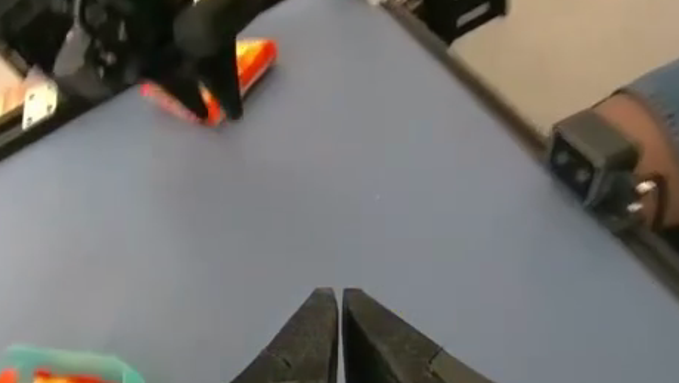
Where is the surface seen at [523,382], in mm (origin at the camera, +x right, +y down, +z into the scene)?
(105, 110, 278)

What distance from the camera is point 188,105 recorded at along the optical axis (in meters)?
0.419

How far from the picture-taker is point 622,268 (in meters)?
0.303

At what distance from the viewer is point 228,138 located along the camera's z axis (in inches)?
18.94

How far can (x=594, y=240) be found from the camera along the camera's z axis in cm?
31.8

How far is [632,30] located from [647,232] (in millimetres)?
1412

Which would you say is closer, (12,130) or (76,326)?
(76,326)

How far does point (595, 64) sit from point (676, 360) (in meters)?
1.356

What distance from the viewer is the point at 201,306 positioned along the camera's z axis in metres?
0.368

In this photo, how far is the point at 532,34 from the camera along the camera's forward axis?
156.8 cm

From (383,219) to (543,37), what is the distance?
139.7 cm

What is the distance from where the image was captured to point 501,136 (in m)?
0.388

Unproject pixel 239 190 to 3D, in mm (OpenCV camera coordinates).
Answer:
(-92, -1, 434)

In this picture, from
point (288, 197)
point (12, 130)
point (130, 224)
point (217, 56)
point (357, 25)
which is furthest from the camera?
point (12, 130)

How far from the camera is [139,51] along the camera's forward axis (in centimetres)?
34.0

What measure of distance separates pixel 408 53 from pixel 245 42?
0.206 meters

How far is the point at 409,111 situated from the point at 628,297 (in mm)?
221

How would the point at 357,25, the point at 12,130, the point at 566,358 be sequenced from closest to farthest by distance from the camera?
the point at 566,358 < the point at 357,25 < the point at 12,130

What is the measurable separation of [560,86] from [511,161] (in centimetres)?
118.2

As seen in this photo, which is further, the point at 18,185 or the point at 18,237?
the point at 18,185

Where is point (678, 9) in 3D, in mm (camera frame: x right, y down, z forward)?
(950, -508, 1475)

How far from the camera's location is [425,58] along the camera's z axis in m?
0.468

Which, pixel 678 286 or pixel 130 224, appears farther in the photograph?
pixel 130 224
